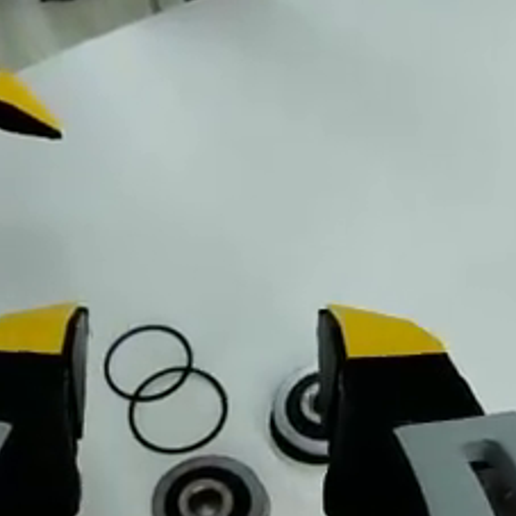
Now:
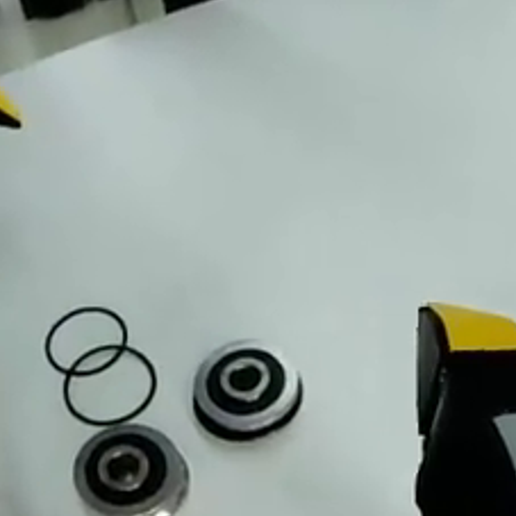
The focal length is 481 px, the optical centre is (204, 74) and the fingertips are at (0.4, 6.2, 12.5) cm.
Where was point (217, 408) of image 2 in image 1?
[297, 432]
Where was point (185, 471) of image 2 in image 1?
[266, 500]
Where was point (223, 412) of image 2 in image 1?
[304, 437]
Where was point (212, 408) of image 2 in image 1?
[292, 432]
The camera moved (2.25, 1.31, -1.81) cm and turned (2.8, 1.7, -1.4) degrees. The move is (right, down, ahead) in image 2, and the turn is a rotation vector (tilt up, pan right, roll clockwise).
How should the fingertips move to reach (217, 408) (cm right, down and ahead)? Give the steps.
Same point in image 1: (297, 432)
Lens distortion: too large to triangulate
Estimated depth ≈ 15.2 cm
Right of the camera ≈ 0.5 cm
Down from the camera ≈ 12.8 cm
Offset = (right, down, depth) - fingertips = (0.5, 12.8, 15.2) - (0.4, 6.2, 12.5) = (0.1, 6.6, 2.7) cm
Between the fingers? no
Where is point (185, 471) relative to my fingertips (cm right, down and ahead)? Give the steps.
Same point in image 1: (266, 500)
Lens distortion: too large to triangulate
Estimated depth ≈ 13.3 cm
Right of the camera ≈ -0.7 cm
Down from the camera ≈ 14.7 cm
Offset = (right, down, depth) - fingertips = (-0.7, 14.7, 13.3) - (0.4, 6.2, 12.5) = (-1.1, 8.5, 0.8) cm
Between the fingers? no
